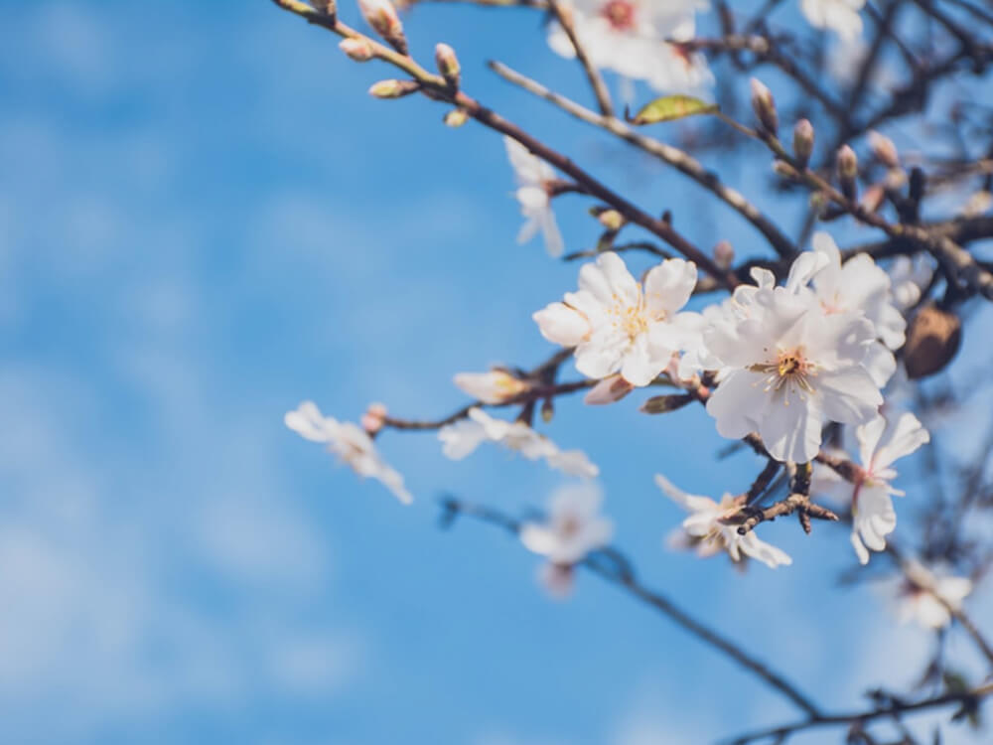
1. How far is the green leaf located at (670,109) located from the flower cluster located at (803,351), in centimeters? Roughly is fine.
It's about 8 centimeters.
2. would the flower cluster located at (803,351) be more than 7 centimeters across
nope
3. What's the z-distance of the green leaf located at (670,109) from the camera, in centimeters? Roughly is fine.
32 centimeters from the camera.
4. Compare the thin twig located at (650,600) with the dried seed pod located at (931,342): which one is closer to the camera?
The dried seed pod is the nearer one.
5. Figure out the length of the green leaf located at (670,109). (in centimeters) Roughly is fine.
My estimate is 2 centimeters.
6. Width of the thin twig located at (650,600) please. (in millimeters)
Close to 4 millimeters.
